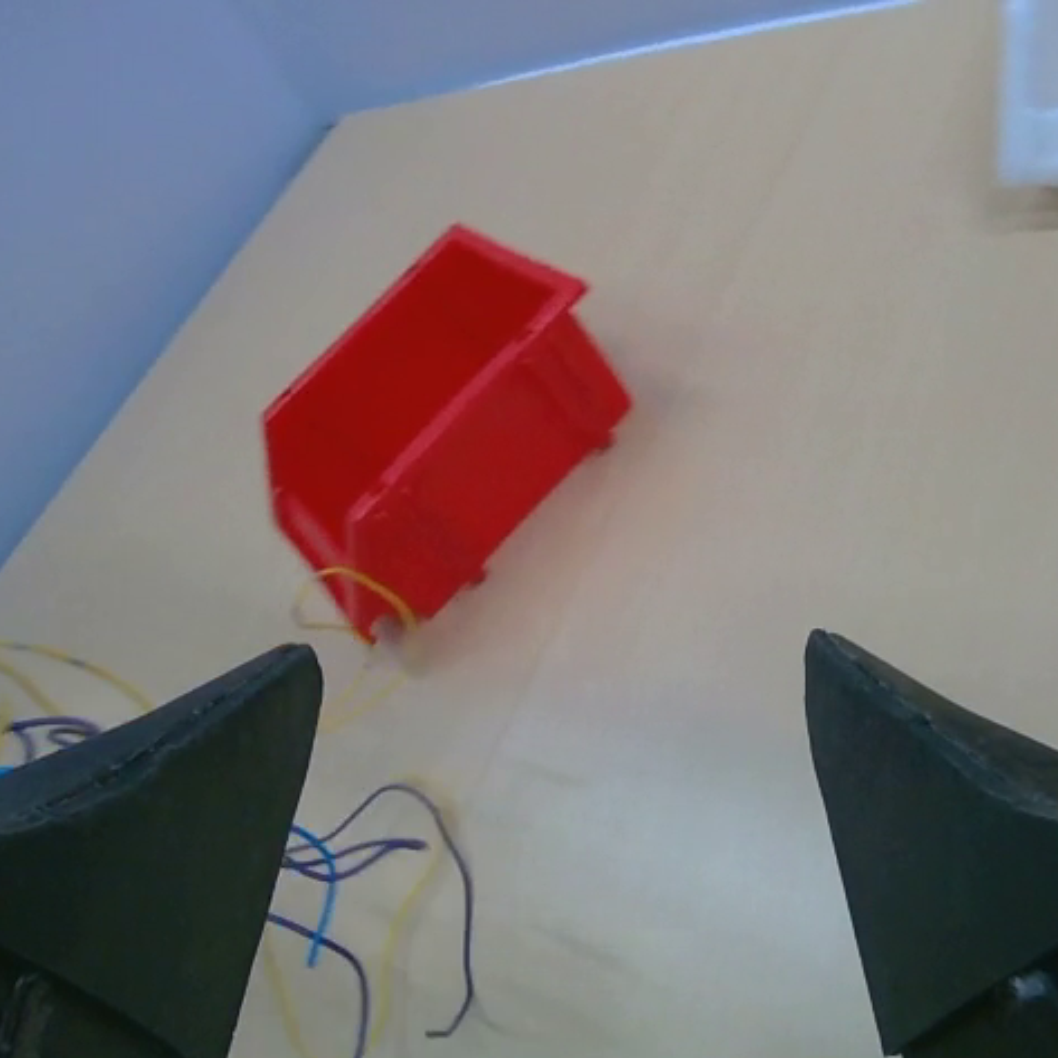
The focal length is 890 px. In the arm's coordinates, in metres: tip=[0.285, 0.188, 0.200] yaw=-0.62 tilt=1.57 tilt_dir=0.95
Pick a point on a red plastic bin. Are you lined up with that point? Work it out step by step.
Red plastic bin: pixel (464, 397)
Going straight down, the gripper lands at: (830, 936)
Offset right in the image ≈ -0.094 m
Offset up in the image ≈ 0.203 m
Image right, in the arm's axes = (cos(yaw), sin(yaw)) = (cos(-0.62), sin(-0.62)) = (0.814, -0.581)
Image up, in the arm's axes = (-sin(yaw), cos(yaw)) = (0.581, 0.814)
Move = offset right * image right + offset up * image up = -0.094 * (0.814, -0.581) + 0.203 * (0.581, 0.814) = (0.041, 0.220) m
Goal = tip + move = (0.285, 0.188) + (0.041, 0.220) = (0.326, 0.408) m
Length of the move = sqrt(0.041^2 + 0.220^2) = 0.224 m
Lined up (within 0.02 m)? 0.224 >= 0.02, so no
